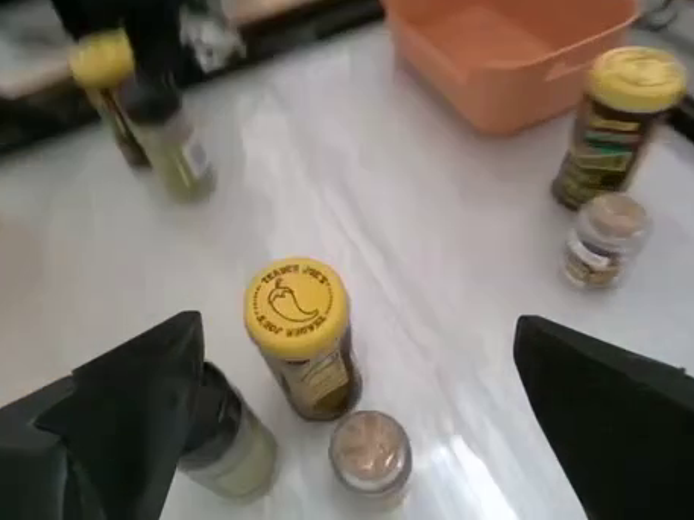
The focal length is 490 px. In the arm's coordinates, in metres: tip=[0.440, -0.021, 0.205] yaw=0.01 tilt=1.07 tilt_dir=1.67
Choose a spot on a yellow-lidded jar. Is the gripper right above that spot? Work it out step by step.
Yellow-lidded jar: pixel (298, 301)
Spot straight below the gripper: (393, 502)
Gap right in the image: about -0.033 m
Gap up in the image: about 0.069 m
Image right, in the arm's axes = (cos(yaw), sin(yaw)) = (cos(0.01), sin(0.01)) = (1.000, 0.010)
Image up, in the arm's axes = (-sin(yaw), cos(yaw)) = (-0.010, 1.000)
Move = gap right * image right + gap up * image up = -0.033 * (1.000, 0.010) + 0.069 * (-0.010, 1.000) = (-0.034, 0.069) m
Target = tip + move = (0.440, -0.021) + (-0.034, 0.069) = (0.406, 0.048) m
Distance to move = sqrt((-0.034)^2 + 0.069^2) = 0.077 m
Lined up (within 0.02 m)? 0.077 >= 0.02, so no
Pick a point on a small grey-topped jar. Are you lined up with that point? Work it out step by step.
Small grey-topped jar: pixel (368, 441)
Spot straight below the gripper: (393, 502)
Gap right in the image: about -0.009 m
Gap up in the image: about 0.022 m
Image right, in the arm's axes = (cos(yaw), sin(yaw)) = (cos(0.01), sin(0.01)) = (1.000, 0.010)
Image up, in the arm's axes = (-sin(yaw), cos(yaw)) = (-0.010, 1.000)
Move = gap right * image right + gap up * image up = -0.009 * (1.000, 0.010) + 0.022 * (-0.010, 1.000) = (-0.009, 0.022) m
Target = tip + move = (0.440, -0.021) + (-0.009, 0.022) = (0.431, 0.001) m
Distance to move = sqrt((-0.009)^2 + 0.022^2) = 0.024 m
Lined up (within 0.02 m)? 0.024 >= 0.02, so no
